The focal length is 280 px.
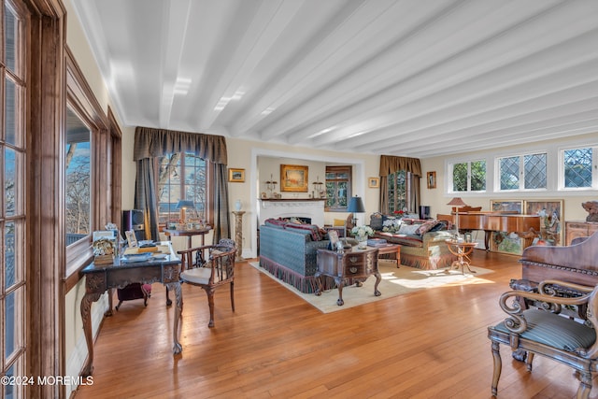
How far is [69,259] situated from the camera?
204cm

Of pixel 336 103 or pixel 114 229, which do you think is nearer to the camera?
pixel 114 229

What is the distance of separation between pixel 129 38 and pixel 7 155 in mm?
1887

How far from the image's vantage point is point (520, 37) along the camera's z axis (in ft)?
7.51

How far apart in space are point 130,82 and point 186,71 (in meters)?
0.92

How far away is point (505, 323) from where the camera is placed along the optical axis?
6.03ft

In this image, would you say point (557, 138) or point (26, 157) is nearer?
point (26, 157)

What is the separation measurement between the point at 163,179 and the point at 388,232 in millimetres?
4948

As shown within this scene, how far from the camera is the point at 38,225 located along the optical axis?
4.81 feet

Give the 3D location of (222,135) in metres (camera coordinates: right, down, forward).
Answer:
(-1.61, -1.36, 5.82)

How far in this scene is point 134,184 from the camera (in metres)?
5.11

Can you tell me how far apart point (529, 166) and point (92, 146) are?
27.7 feet

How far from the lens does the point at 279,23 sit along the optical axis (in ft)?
7.08

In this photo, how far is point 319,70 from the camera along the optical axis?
2.95m

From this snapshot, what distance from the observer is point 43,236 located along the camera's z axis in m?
1.48

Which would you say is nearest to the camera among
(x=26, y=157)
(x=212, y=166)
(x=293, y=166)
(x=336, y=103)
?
(x=26, y=157)

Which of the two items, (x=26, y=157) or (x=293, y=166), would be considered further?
(x=293, y=166)

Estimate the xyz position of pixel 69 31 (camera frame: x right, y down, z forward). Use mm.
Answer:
(-1503, -1102, 1805)

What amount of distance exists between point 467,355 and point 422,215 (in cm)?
665

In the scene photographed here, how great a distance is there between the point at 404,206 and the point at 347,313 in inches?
252

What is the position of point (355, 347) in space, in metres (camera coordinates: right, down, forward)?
(0.49, 1.28, 2.40)

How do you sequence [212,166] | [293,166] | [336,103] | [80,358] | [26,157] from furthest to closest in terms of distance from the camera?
[293,166] > [212,166] > [336,103] > [80,358] > [26,157]

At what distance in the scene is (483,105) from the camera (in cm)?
400
